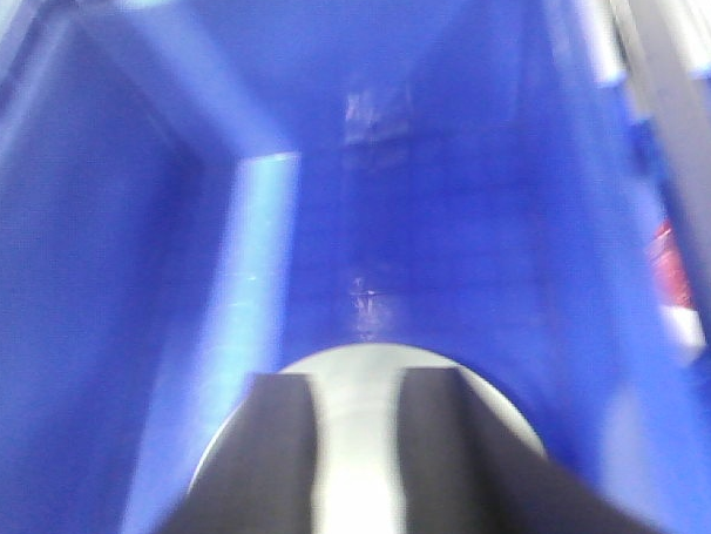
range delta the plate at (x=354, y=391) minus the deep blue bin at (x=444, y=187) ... -10 centimetres.
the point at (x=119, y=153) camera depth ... 43 centimetres.
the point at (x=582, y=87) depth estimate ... 30 centimetres.
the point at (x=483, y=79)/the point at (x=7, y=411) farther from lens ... The point at (x=483, y=79).
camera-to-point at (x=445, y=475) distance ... 8 centimetres.
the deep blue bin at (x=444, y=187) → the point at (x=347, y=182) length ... 9 centimetres.
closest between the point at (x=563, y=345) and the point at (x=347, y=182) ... The point at (x=563, y=345).
